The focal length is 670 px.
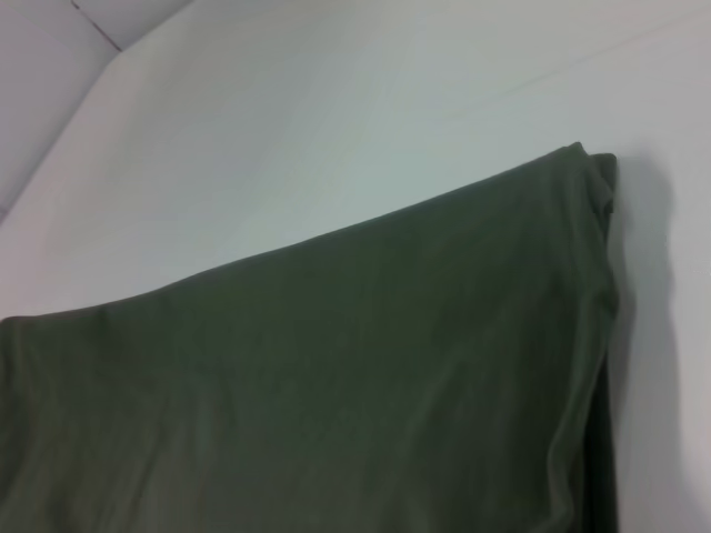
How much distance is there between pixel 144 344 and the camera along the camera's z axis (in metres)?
0.469

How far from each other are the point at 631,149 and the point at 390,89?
0.224 meters

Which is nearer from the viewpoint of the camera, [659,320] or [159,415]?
[659,320]

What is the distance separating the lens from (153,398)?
0.421 m

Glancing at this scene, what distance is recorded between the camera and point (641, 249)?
272 mm

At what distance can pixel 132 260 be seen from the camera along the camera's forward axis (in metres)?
0.593

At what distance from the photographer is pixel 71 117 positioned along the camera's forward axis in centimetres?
111.1

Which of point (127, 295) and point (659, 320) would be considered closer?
point (659, 320)

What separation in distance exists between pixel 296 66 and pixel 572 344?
0.463 meters

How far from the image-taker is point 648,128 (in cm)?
31.1

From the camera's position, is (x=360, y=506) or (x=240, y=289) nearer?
(x=360, y=506)

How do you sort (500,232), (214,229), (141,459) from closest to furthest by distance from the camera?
(500,232) < (141,459) < (214,229)

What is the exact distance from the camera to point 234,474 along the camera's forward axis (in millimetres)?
330

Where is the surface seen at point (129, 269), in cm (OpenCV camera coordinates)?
(-20.1, 0.0, 58.6)

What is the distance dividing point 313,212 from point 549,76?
17.0 cm

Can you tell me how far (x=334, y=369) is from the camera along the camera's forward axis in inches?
13.15

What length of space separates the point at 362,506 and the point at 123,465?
183 mm

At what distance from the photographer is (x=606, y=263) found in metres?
0.273

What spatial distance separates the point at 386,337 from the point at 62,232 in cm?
57.3

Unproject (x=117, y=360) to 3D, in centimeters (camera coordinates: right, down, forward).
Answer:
(-17.2, 6.4, 47.6)

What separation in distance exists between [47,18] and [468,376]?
1088 mm

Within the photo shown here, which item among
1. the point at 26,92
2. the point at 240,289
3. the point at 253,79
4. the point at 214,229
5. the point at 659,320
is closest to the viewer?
the point at 659,320

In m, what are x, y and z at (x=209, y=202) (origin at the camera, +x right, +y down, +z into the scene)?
(-0.129, -0.056, 0.569)
